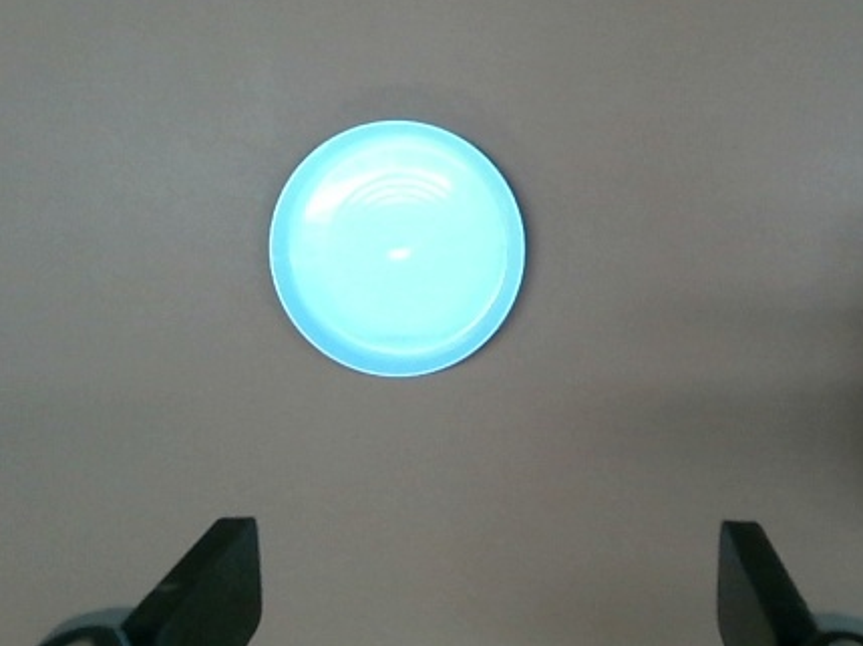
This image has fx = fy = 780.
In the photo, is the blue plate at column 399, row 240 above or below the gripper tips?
above
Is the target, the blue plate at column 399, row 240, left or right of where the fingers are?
left
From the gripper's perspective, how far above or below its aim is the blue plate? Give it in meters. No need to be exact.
up 0.05 m
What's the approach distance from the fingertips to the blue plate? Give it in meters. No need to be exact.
0.42 m
